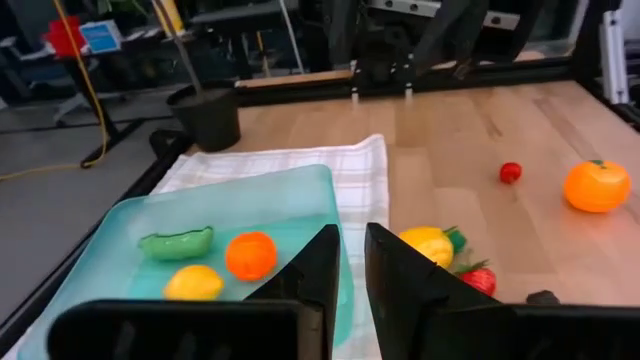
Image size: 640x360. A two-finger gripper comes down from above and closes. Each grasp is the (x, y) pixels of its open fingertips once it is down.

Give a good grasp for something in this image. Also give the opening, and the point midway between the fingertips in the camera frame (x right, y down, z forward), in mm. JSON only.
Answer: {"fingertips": [[221, 280], [286, 249]], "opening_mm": 74, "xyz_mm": [-73, 87, 344]}

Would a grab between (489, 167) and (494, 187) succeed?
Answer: No

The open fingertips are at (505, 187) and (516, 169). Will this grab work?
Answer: Yes

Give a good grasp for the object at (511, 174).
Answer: [[492, 179], [524, 173]]

